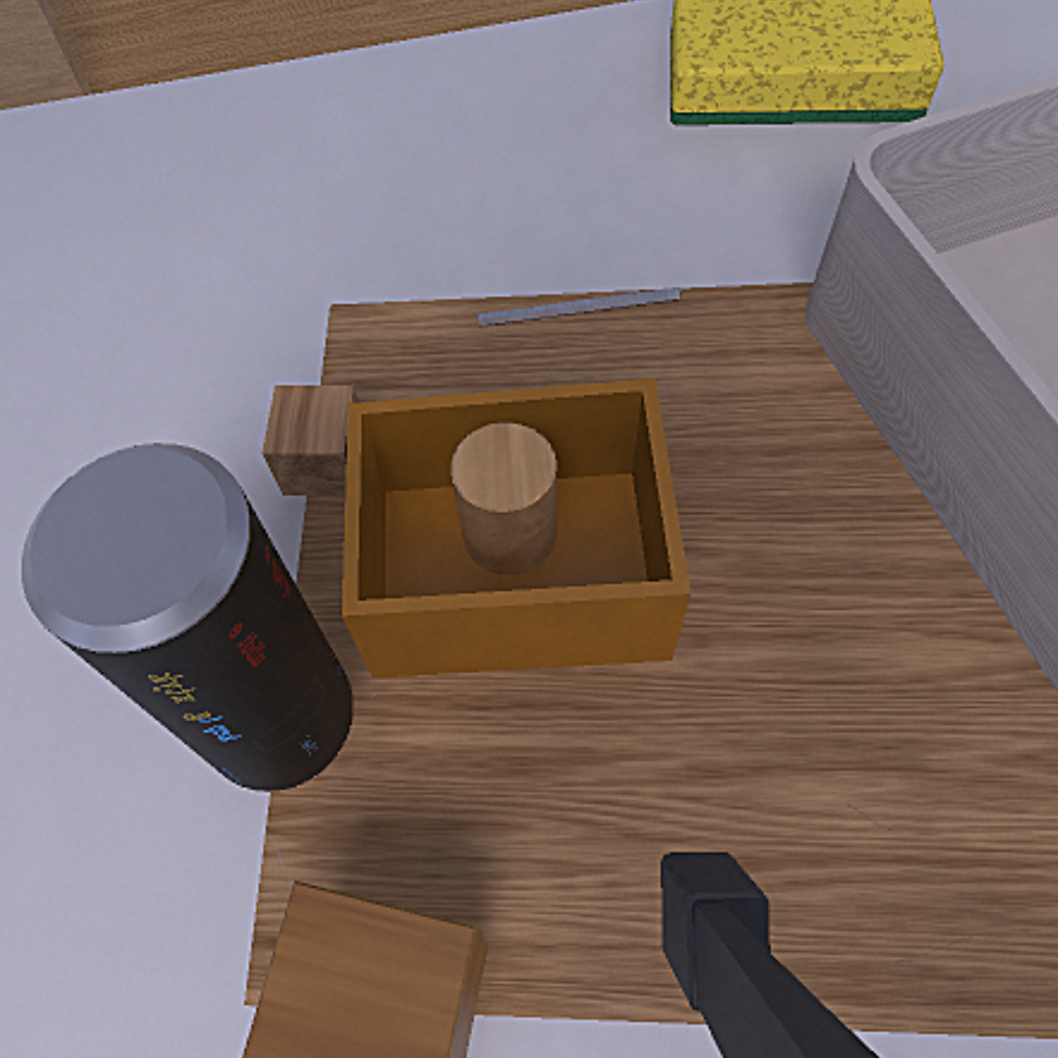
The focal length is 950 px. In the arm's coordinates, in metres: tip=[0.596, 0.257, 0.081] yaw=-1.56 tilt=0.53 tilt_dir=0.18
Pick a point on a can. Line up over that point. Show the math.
Can: at (190, 613)
Going straight down, the gripper lands at: (421, 976)
Gap right in the picture ≈ -0.039 m
Gap up in the picture ≈ 0.065 m
Picture right, in the arm's axes = (cos(yaw), sin(yaw)) = (cos(-1.56), sin(-1.56)) = (0.011, -1.000)
Picture up, in the arm's axes = (-sin(yaw), cos(yaw)) = (1.000, 0.011)
Move = gap right × picture right + gap up × picture up = -0.039 × (0.011, -1.000) + 0.065 × (1.000, 0.011) = (0.065, 0.040) m
Target = tip + move = (0.596, 0.257) + (0.065, 0.040) = (0.661, 0.297) m
Distance to move = √(0.065² + 0.040²) = 0.076 m
Already lined up (within 0.02 m)? 0.076 ≥ 0.02, so no
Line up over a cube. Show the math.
Cube: at (309, 439)
Going straight down, the gripper lands at: (421, 976)
Gap right in the picture ≈ -0.042 m
Gap up in the picture ≈ 0.178 m
Picture right, in the arm's axes = (cos(yaw), sin(yaw)) = (cos(-1.56), sin(-1.56)) = (0.011, -1.000)
Picture up, in the arm's axes = (-sin(yaw), cos(yaw)) = (1.000, 0.011)
Move = gap right × picture right + gap up × picture up = -0.042 × (0.011, -1.000) + 0.178 × (1.000, 0.011) = (0.178, 0.044) m
Target = tip + move = (0.596, 0.257) + (0.178, 0.044) = (0.774, 0.301) m
Distance to move = √(0.178² + 0.044²) = 0.183 m
Already lined up (within 0.02 m)? 0.183 ≥ 0.02, so no
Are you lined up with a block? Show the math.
Block: at (365, 996)
Going straight down, the gripper lands at: (421, 976)
Gap right in the picture ≈ -0.014 m
Gap up in the picture ≈ -0.004 m
Picture right, in the arm's axes = (cos(yaw), sin(yaw)) = (cos(-1.56), sin(-1.56)) = (0.011, -1.000)
Picture up, in the arm's axes = (-sin(yaw), cos(yaw)) = (1.000, 0.011)
Move = gap right × picture right + gap up × picture up = -0.014 × (0.011, -1.000) + (-0.004) × (1.000, 0.011) = (-0.004, 0.014) m
Target = tip + move = (0.596, 0.257) + (-0.004, 0.014) = (0.592, 0.271) m
Distance to move = √((-0.004)² + 0.014²) = 0.015 m
Lined up (within 0.02 m)? 0.015 < 0.02, so yes
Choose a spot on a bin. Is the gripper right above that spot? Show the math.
Bin: at (590, 544)
Going straight down, the gripper lands at: (421, 976)
Gap right in the picture ≈ 0.057 m
Gap up in the picture ≈ 0.142 m
Picture right, in the arm's axes = (cos(yaw), sin(yaw)) = (cos(-1.56), sin(-1.56)) = (0.011, -1.000)
Picture up, in the arm's axes = (-sin(yaw), cos(yaw)) = (1.000, 0.011)
Move = gap right × picture right + gap up × picture up = 0.057 × (0.011, -1.000) + 0.142 × (1.000, 0.011) = (0.143, -0.055) m
Target = tip + move = (0.596, 0.257) + (0.143, -0.055) = (0.739, 0.202) m
Distance to move = √(0.143² + (-0.055)²) = 0.153 m
Lined up (within 0.02 m)? 0.153 ≥ 0.02, so no
